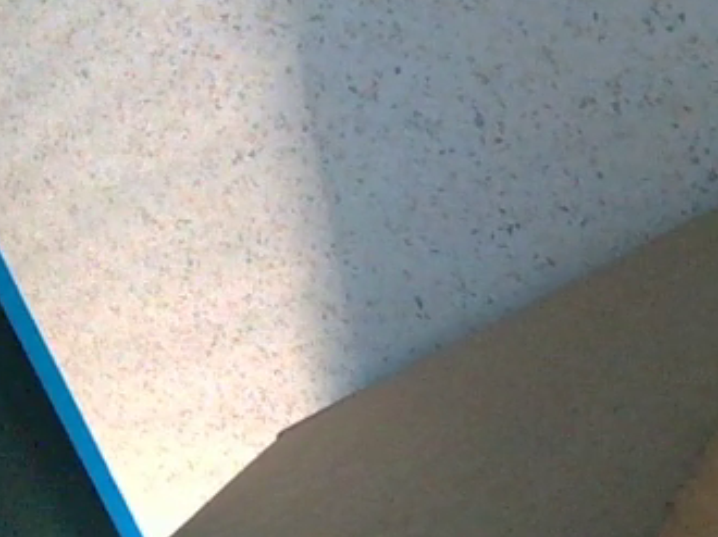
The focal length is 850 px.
[request] What depth would a depth sensor at the camera report for the spot at pixel (327, 151)? [cm]
[reply] 35.6 centimetres
[request] What depth would a depth sensor at the camera report for the spot at pixel (508, 290)? [cm]
[reply] 31.0 centimetres
[request] What depth would a depth sensor at the camera report for the spot at pixel (616, 231)? [cm]
[reply] 26.7 centimetres
[request] What depth would a depth sensor at the camera report for the spot at pixel (701, 420)? [cm]
[reply] 11.3 centimetres
